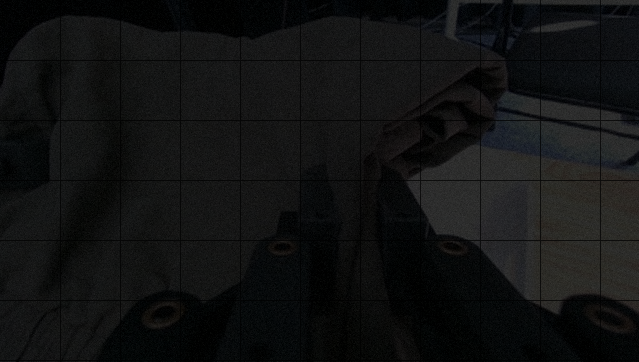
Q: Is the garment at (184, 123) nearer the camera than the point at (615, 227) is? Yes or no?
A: Yes
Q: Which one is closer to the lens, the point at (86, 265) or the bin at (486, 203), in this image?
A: The point at (86, 265)
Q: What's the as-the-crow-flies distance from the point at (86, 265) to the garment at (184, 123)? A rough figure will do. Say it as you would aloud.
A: Seven centimetres
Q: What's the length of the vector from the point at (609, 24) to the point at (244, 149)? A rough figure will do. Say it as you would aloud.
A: One hundred nine centimetres
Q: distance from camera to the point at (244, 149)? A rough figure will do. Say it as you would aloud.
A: Fourteen centimetres
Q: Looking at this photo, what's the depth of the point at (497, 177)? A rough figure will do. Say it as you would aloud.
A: Twenty-seven centimetres
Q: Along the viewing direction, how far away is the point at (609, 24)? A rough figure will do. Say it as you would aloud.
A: Eighty-six centimetres
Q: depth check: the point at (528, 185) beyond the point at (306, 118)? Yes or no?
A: Yes
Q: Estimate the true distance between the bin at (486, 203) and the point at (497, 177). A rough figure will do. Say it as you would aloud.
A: Three centimetres
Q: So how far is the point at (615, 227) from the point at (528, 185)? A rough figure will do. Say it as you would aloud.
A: Fifteen centimetres
